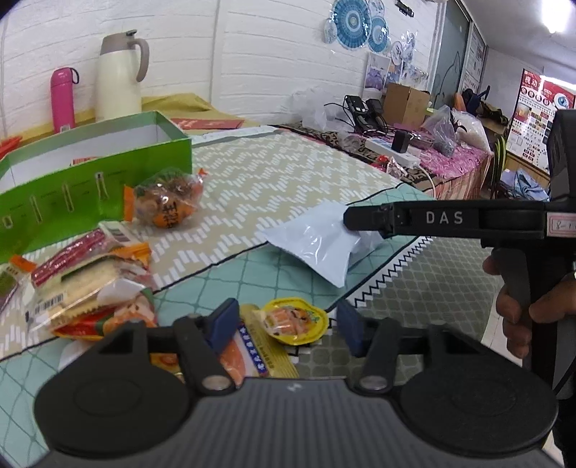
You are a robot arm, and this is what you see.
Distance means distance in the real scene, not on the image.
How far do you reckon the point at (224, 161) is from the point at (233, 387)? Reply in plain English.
They're about 35.5cm apart.
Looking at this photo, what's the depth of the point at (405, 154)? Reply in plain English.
Its depth is about 76.5cm.
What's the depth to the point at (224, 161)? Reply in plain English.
About 36.6cm from the camera.
